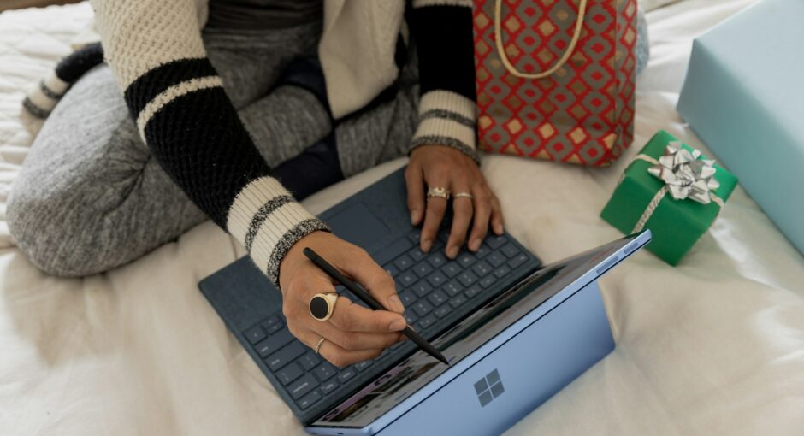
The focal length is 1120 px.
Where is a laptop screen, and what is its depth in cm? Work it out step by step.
Location: (464, 338)
Edges: (312, 425), (633, 235)
Size in pixels = sqrt((633 - 312)^2 + (425 - 235)^2) = 373 px
Physical size: about 28.8 cm
Depth = focal length * physical size / size in pixels = 1120 * 28.8 / 373 = 86.5 cm
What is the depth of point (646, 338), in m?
0.928
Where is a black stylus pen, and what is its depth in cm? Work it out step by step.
Location: (371, 302)
Edges: (304, 249), (448, 363)
Size in pixels = sqrt((448 - 304)^2 + (363 - 249)^2) = 184 px
Physical size: about 13.6 cm
Depth = focal length * physical size / size in pixels = 1120 * 13.6 / 184 = 82.8 cm
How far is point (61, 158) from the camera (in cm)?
104.0
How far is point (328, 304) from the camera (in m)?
0.812
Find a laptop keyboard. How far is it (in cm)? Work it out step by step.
Location: (422, 305)
Edges: (274, 374), (517, 246)
Size in pixels = sqrt((517 - 274)^2 + (374 - 246)^2) = 275 px
Physical size: about 23.9 cm
Depth = focal length * physical size / size in pixels = 1120 * 23.9 / 275 = 97.3 cm
